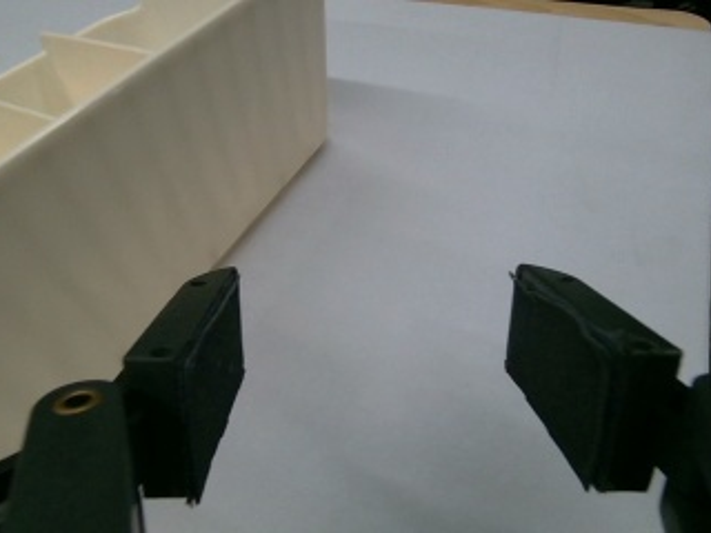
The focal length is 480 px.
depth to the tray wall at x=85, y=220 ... 128 mm
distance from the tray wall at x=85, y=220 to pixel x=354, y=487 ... 108 mm
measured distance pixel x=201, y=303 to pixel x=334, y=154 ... 179 mm
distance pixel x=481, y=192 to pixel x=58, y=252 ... 173 mm
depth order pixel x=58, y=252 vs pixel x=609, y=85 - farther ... Pixel x=609, y=85
